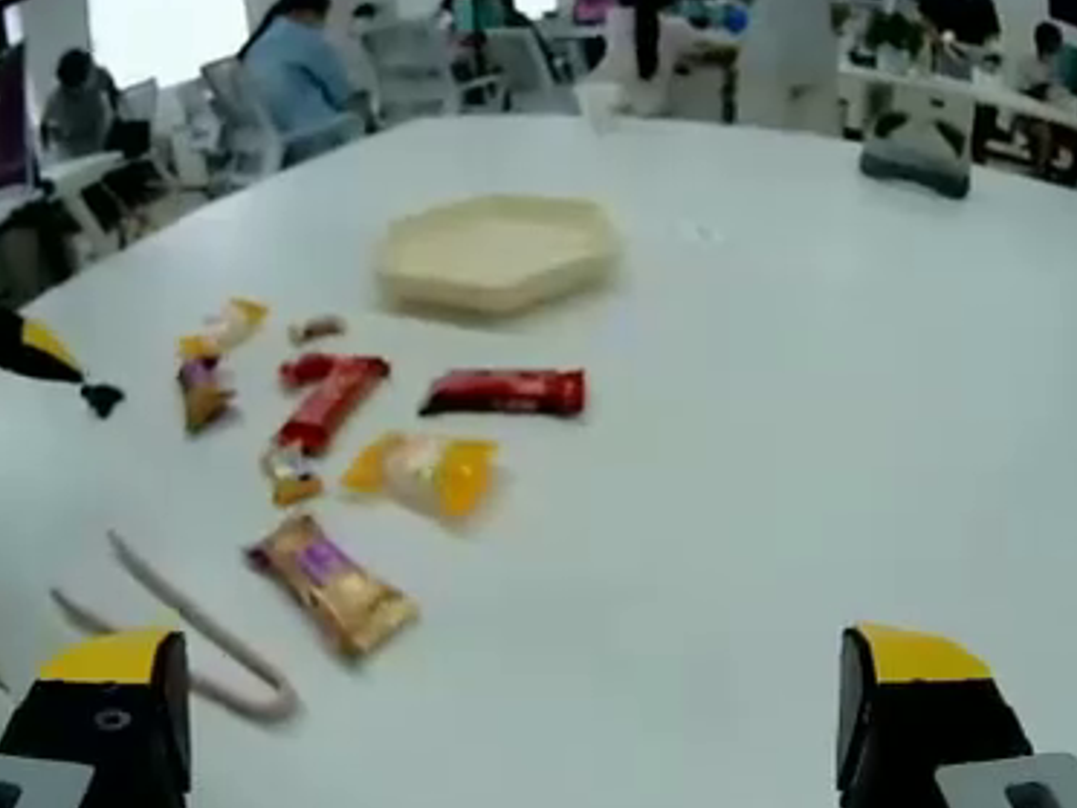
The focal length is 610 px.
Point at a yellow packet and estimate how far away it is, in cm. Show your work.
Pixel: (429, 473)
Opposite edges: (414, 507), (423, 435)
Apparent size = √((423 − 414)² + (507 − 435)²) = 73 px
True size ≈ 3.5 cm
Distance from the camera = focal length × true size ÷ apparent size = 610 × 3.5 ÷ 73 = 29.2 cm
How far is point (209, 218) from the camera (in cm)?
77.6
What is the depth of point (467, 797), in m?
0.163
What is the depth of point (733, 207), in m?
0.626
